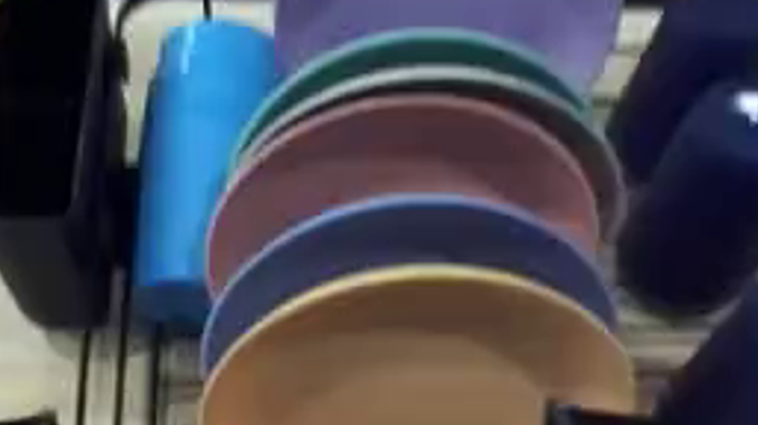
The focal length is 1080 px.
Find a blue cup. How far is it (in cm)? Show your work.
Position in the image: (219, 66)
Endpoints: (143, 315), (232, 21)
Apparent span = √((232 − 143)² + (315 − 21)²) = 307 px
Real span ≈ 16.1 cm
Distance = focal length × real span ÷ apparent span = 1080 × 16.1 ÷ 307 = 56.6 cm
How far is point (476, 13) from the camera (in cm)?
56.4
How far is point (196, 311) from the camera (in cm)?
52.3
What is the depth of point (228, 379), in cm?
42.0
